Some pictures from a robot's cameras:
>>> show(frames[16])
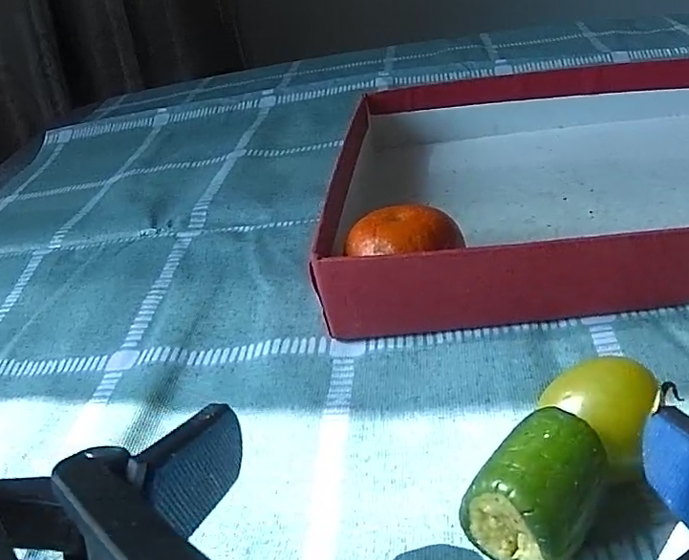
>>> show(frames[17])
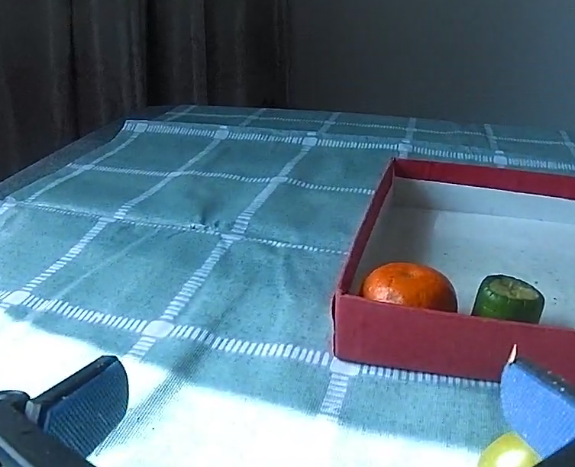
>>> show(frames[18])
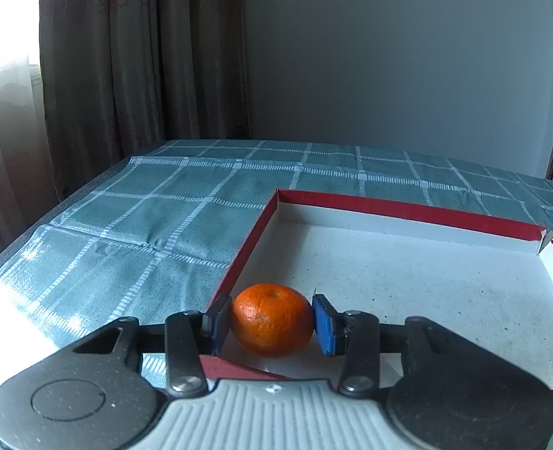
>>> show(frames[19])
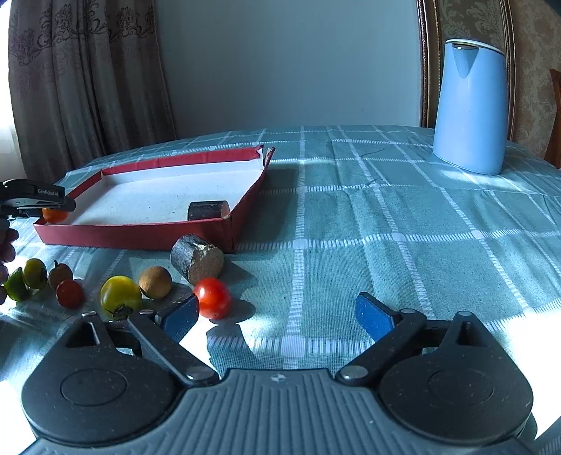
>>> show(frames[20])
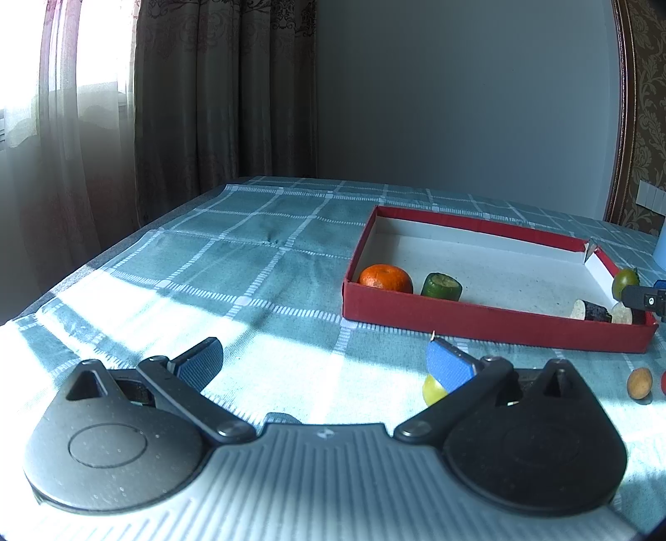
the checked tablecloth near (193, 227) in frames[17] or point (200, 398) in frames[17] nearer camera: point (200, 398) in frames[17]
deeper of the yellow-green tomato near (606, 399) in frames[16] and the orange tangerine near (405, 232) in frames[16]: the orange tangerine
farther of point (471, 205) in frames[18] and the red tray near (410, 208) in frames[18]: point (471, 205) in frames[18]
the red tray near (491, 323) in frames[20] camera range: 20.0 centimeters
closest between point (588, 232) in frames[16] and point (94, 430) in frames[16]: point (94, 430) in frames[16]
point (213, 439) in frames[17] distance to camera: 19.9 centimeters
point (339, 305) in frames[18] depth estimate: 19.9 centimeters
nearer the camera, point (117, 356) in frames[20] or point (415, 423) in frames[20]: point (415, 423) in frames[20]
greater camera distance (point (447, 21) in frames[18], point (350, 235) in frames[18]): point (447, 21) in frames[18]
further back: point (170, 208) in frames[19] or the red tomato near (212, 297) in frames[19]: point (170, 208) in frames[19]
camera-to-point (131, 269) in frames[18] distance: 23.3 centimeters
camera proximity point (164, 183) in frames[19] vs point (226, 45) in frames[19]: point (164, 183) in frames[19]
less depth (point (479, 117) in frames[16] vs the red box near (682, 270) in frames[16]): the red box near (682, 270) in frames[16]
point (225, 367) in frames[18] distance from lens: 12.5 centimeters
